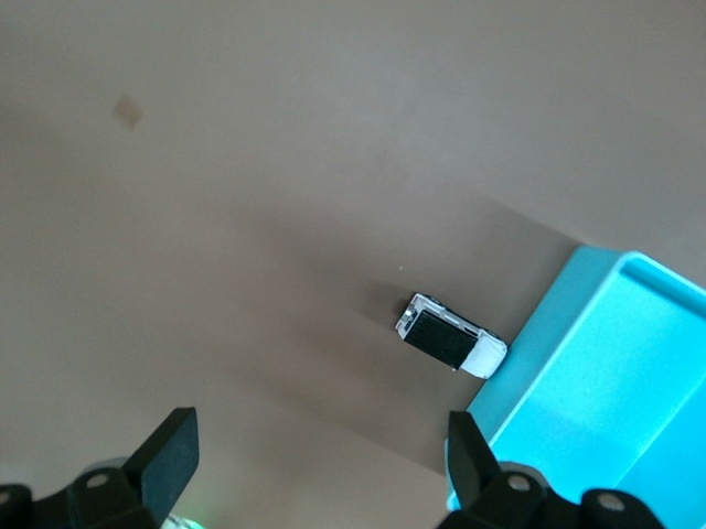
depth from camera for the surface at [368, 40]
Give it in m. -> That's 0.45 metres.
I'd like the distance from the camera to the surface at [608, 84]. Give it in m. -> Its depth is about 0.44 metres.
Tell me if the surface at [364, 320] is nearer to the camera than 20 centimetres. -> no
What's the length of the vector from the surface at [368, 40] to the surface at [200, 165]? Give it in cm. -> It's about 23 centimetres.
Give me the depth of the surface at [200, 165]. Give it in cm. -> I'd say 48 centimetres.
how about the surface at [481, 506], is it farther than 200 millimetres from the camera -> no
